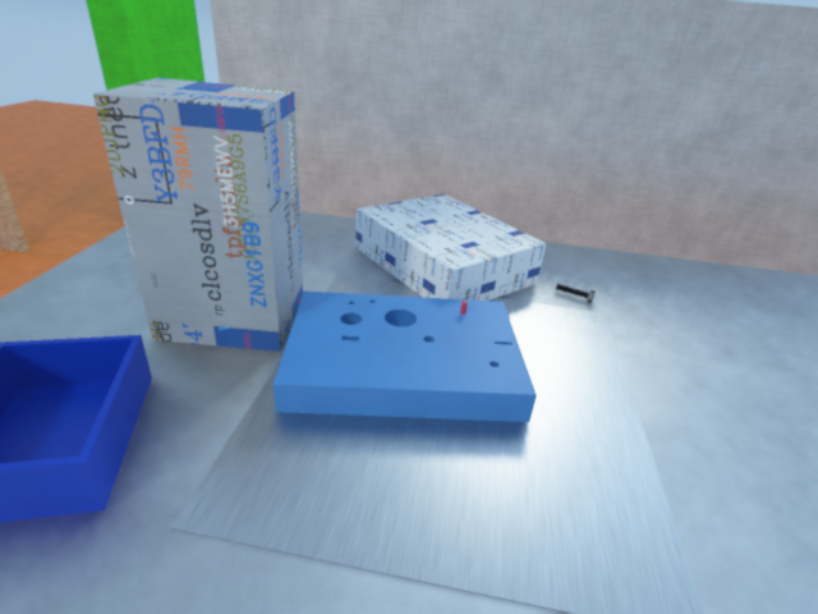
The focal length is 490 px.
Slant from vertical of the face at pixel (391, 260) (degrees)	0
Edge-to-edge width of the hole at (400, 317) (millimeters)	29
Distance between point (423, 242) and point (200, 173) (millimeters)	240
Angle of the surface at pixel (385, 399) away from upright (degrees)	0
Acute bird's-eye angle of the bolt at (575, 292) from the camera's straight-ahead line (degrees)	64
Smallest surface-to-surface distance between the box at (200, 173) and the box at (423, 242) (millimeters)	112
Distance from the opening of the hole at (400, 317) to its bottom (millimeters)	12
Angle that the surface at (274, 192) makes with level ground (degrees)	90
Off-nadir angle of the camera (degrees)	59
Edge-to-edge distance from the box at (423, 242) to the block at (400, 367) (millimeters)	13
